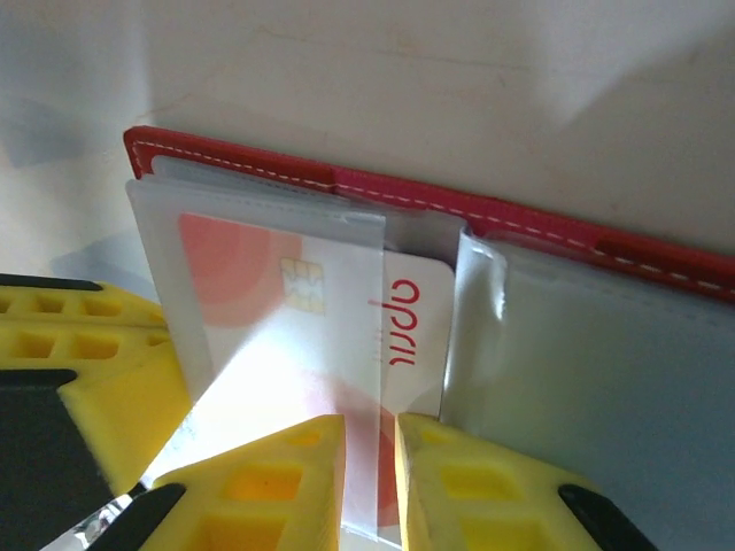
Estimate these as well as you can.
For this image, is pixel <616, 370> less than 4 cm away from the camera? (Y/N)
N.
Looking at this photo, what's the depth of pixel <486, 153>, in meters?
Estimated at 0.063 m.
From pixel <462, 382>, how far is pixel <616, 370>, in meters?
Looks like 0.025 m.
